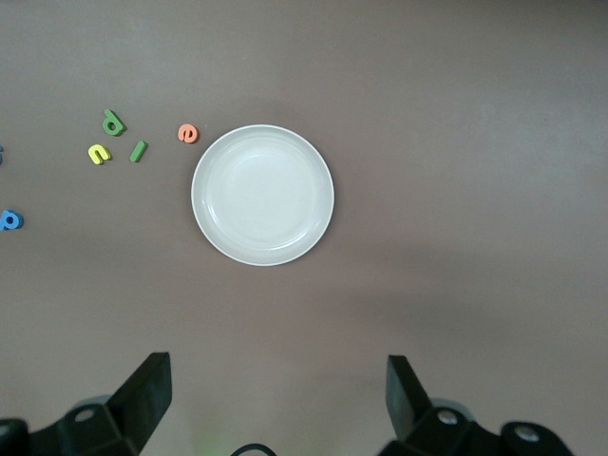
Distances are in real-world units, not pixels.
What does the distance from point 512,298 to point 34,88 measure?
2.507ft

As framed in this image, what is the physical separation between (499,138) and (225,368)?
0.55 meters

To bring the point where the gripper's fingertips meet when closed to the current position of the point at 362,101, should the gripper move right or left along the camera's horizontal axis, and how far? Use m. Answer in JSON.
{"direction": "right", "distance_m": 0.088}

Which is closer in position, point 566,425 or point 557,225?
point 557,225

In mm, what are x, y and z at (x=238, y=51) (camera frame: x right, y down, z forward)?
(-91, -239, 492)

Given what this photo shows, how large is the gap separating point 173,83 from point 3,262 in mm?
380

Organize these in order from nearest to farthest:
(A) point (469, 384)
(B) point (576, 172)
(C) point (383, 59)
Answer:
1. (C) point (383, 59)
2. (B) point (576, 172)
3. (A) point (469, 384)

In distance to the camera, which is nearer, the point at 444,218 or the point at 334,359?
the point at 444,218

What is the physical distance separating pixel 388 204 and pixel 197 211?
0.28m

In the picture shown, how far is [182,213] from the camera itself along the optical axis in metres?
0.54

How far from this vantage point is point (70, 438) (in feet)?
0.32

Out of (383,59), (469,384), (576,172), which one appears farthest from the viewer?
(469,384)

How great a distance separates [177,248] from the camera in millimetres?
554

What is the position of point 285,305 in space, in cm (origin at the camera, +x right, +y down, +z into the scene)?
(-3.3, 11.8, 57.4)

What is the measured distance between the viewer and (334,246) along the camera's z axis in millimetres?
554

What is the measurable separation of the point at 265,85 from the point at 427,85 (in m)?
0.22

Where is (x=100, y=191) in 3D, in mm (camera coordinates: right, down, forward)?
(-301, -56, 533)

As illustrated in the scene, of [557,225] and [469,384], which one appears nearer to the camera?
[557,225]

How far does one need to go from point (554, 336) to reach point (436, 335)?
0.19 metres

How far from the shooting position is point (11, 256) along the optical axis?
553mm

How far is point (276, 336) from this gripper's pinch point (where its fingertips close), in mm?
438

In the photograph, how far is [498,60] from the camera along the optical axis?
498mm

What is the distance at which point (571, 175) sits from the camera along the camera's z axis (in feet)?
1.75

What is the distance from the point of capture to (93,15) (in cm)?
47.9

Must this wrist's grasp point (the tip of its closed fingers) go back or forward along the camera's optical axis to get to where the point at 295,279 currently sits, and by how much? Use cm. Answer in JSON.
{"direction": "forward", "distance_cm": 40.2}

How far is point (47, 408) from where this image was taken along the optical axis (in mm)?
615

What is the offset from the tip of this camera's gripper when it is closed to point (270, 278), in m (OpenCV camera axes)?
(-0.045, 0.016, 0.401)
